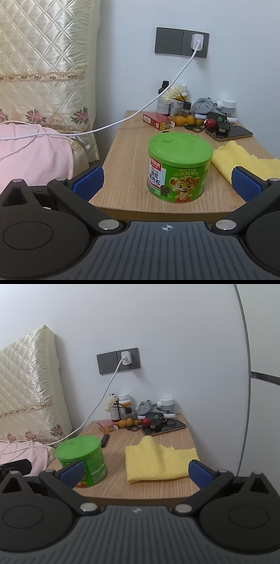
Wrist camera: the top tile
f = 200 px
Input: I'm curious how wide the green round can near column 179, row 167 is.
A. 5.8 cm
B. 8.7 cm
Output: B.
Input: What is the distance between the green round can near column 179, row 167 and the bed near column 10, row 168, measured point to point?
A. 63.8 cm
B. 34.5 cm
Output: B.
